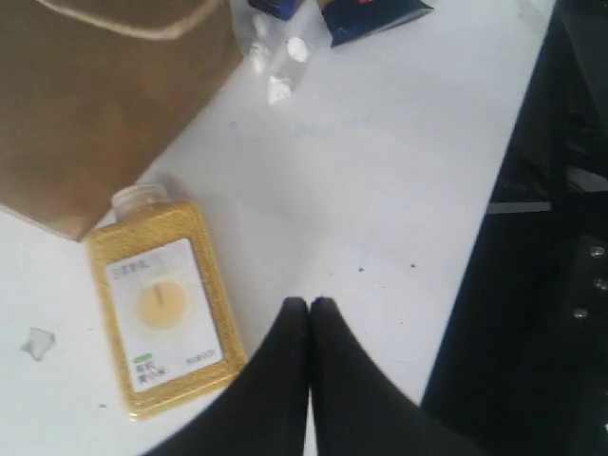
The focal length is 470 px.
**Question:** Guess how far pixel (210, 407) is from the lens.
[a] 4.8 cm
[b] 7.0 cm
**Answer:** [b]

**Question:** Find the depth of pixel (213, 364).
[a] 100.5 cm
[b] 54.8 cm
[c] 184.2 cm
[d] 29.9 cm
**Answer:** [d]

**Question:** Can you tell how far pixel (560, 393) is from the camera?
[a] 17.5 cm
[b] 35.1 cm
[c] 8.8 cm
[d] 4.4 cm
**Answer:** [b]

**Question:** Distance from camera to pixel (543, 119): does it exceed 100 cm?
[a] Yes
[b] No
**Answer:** [b]

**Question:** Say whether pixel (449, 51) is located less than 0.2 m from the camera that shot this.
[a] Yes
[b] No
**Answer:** [b]

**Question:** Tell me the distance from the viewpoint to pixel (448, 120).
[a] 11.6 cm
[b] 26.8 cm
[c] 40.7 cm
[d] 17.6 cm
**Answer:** [c]

